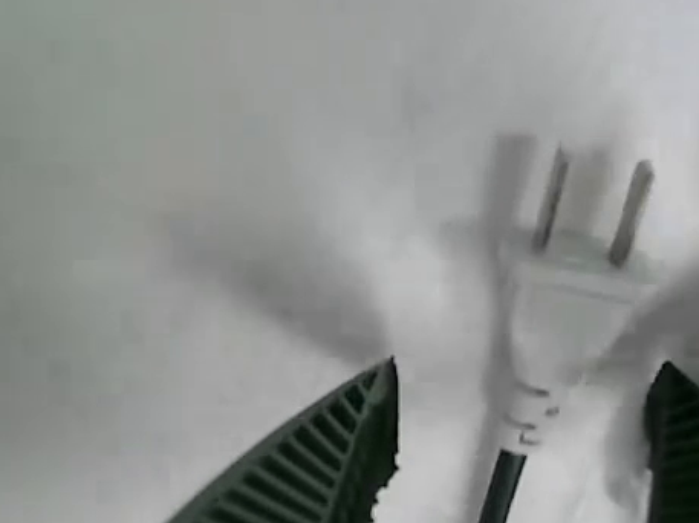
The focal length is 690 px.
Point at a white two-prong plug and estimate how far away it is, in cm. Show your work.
Pixel: (577, 289)
Edges: (508, 302), (640, 302)
Size in pixels = 640 - 508 = 132 px
Real size ~ 2.2 cm
Distance = focal length * real size / size in pixels = 690 * 2.2 / 132 = 11.5 cm
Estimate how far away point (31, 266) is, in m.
0.128
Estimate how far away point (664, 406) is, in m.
0.110
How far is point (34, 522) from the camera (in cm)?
14.9
